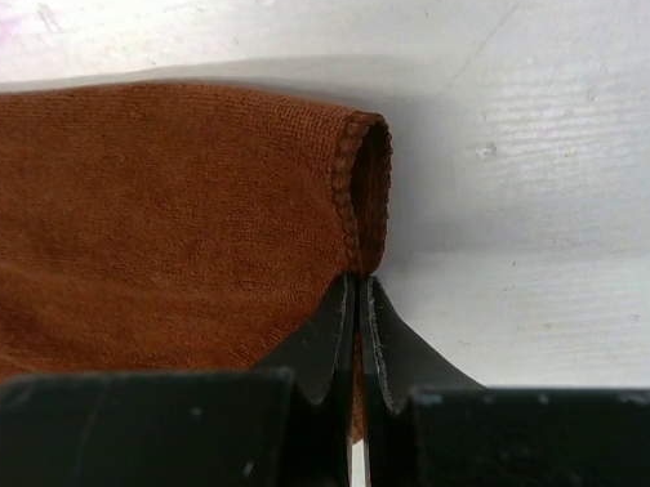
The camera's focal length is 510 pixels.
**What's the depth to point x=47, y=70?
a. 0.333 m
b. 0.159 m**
b. 0.159 m

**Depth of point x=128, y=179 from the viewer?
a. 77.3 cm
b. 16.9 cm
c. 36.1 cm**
b. 16.9 cm

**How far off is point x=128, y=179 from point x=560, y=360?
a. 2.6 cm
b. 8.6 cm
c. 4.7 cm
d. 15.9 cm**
d. 15.9 cm

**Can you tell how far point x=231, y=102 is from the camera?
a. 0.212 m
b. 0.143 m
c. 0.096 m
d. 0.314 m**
b. 0.143 m

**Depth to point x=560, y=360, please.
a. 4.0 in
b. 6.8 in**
b. 6.8 in

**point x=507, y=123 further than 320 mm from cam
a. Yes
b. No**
b. No

